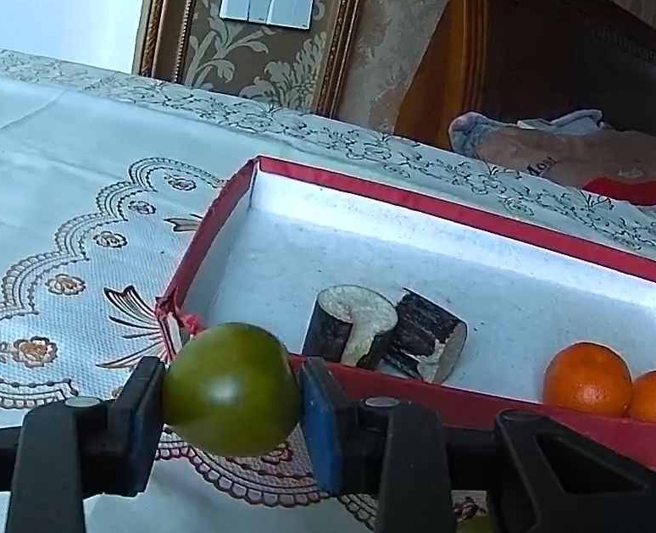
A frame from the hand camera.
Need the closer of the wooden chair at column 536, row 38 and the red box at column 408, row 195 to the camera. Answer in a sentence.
The nearer to the camera, of the wooden chair at column 536, row 38 and the red box at column 408, row 195, is the red box.

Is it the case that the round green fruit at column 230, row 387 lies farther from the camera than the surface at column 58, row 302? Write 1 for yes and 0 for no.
0

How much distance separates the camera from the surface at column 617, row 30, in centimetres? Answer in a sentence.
In this image, the depth of the surface at column 617, row 30 is roughly 177.6cm.

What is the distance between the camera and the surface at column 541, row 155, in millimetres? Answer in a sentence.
The estimated depth of the surface at column 541, row 155 from the camera is 1172mm.

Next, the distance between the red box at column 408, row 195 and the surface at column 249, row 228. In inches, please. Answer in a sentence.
Between the red box at column 408, row 195 and the surface at column 249, row 228, the distance is 4.1in.

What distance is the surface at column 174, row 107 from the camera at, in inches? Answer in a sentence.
In this image, the depth of the surface at column 174, row 107 is roughly 22.8in.

